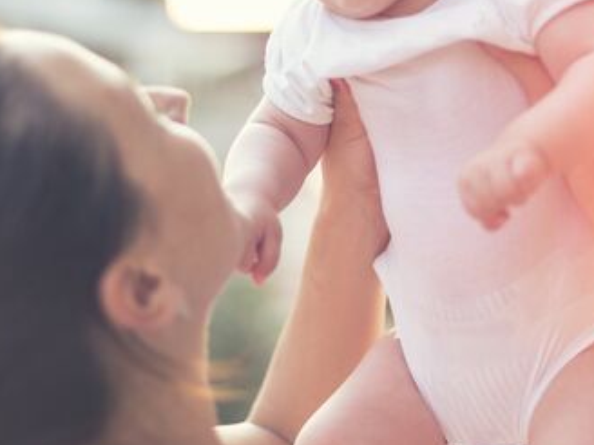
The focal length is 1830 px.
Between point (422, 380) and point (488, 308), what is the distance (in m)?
0.07

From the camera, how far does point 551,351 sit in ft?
3.38

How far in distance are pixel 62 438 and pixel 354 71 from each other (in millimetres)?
281

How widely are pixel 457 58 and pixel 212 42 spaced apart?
1435 cm

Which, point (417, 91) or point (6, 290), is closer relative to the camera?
point (6, 290)

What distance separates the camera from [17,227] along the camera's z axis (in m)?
0.85

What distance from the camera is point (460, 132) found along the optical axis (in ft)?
3.38

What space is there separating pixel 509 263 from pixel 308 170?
0.15 m

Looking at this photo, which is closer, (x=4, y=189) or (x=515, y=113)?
(x=4, y=189)

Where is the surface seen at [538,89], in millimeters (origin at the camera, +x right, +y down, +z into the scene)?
(134, -74, 1009)

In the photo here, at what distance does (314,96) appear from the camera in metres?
1.09

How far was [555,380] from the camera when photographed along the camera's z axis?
1.02 m

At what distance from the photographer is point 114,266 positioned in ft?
2.88

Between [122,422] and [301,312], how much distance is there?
0.90ft

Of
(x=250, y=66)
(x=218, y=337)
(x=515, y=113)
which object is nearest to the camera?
(x=515, y=113)

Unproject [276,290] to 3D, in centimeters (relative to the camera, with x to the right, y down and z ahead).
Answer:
(-13, 42, 1134)

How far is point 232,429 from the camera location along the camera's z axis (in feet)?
3.89

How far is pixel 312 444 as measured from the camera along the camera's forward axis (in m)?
1.07

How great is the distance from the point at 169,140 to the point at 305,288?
0.88 feet

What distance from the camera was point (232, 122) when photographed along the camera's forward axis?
14885 millimetres

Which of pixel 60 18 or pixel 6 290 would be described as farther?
pixel 60 18

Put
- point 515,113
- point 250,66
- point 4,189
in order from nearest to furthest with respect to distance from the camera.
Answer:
point 4,189 < point 515,113 < point 250,66

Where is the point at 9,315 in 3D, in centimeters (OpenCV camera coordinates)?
(-13, 4, 86)
